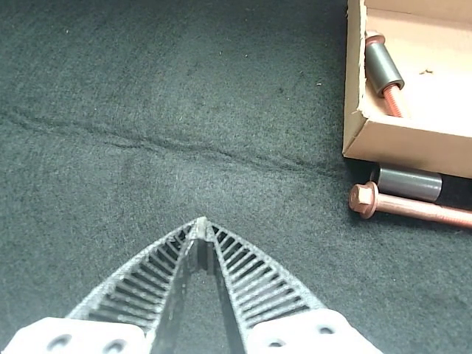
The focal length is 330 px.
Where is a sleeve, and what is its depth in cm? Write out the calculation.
Location: (409, 184)
Edges: (403, 197), (408, 169)
Apparent span = sqrt((408 - 403)^2 + (197 - 169)^2) = 28 px
True span: about 1.5 cm
Depth = focal length * true span / apparent span = 330 * 1.5 / 28 = 17.7 cm
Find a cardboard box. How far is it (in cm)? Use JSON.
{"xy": [413, 141], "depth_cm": 17.3}
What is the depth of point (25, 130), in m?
0.191
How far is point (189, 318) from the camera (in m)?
0.157
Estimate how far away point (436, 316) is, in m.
0.164
